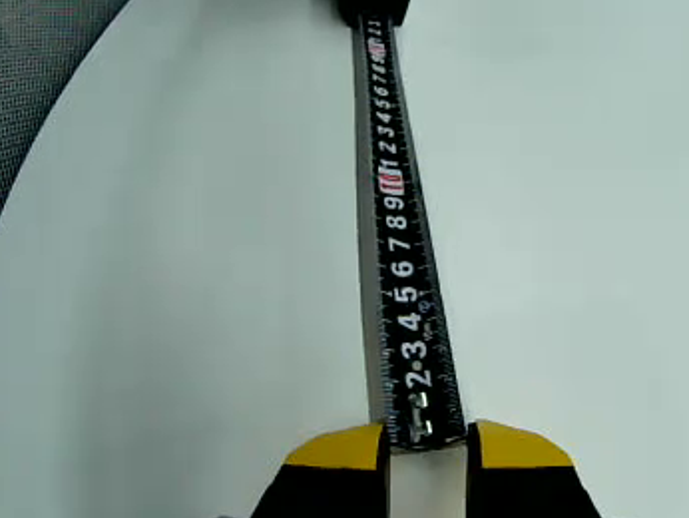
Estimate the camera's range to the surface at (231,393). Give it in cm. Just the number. 13.9
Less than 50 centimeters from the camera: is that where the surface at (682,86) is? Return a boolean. true
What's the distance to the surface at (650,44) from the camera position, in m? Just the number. 0.242
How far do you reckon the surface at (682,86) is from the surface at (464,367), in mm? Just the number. 272
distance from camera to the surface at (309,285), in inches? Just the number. 6.2
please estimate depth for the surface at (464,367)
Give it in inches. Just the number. 5.5
